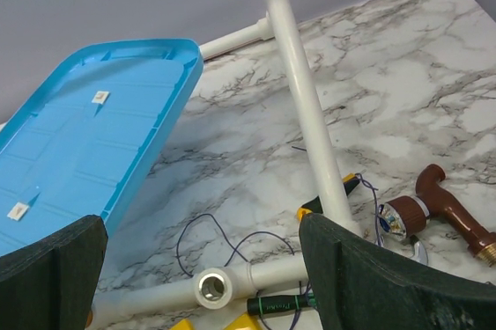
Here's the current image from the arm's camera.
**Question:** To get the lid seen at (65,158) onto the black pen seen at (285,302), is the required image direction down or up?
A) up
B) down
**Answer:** B

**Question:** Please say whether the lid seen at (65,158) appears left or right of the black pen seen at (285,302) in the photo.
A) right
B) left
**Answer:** B

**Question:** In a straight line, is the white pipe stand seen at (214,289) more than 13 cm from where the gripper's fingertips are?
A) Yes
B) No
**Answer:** A

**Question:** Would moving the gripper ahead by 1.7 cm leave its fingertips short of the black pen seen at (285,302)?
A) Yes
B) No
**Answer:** A

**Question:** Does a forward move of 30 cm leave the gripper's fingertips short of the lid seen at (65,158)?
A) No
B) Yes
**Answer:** A

